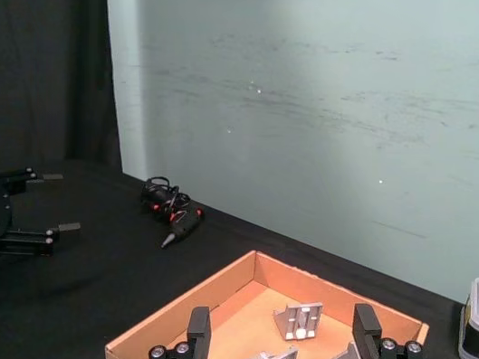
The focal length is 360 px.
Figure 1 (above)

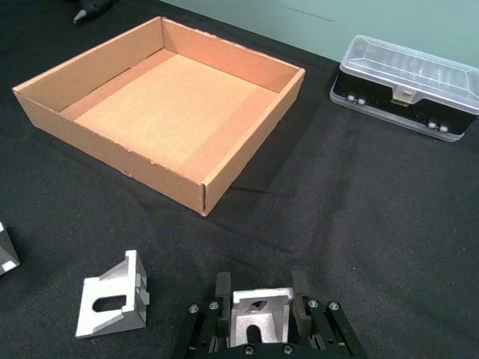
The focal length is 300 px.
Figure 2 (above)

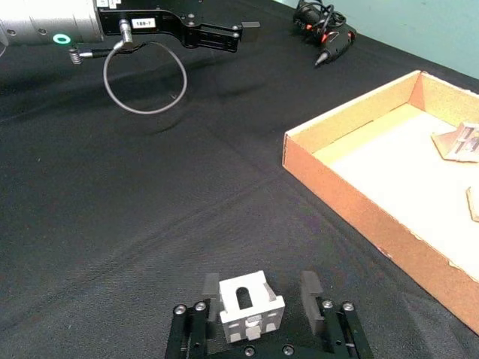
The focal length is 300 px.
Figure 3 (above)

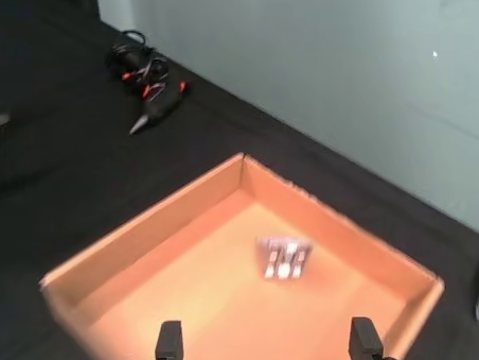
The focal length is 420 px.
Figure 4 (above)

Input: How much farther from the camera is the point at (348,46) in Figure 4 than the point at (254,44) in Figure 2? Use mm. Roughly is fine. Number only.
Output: 275
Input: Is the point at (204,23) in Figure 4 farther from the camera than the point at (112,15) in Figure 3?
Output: yes
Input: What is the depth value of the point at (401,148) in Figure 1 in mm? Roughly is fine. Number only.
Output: 670
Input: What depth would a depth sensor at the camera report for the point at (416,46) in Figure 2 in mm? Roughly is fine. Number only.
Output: 591
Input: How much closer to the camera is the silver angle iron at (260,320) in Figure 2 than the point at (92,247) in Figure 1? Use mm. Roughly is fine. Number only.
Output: 321
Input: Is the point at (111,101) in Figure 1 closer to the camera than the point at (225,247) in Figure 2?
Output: no
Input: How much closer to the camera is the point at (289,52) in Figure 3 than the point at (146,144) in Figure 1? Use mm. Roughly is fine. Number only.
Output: 690
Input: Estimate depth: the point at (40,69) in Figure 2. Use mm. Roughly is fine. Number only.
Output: 340
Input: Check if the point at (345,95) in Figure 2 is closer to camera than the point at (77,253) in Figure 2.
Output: no
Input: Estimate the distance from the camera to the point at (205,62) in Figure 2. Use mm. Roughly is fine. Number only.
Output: 379
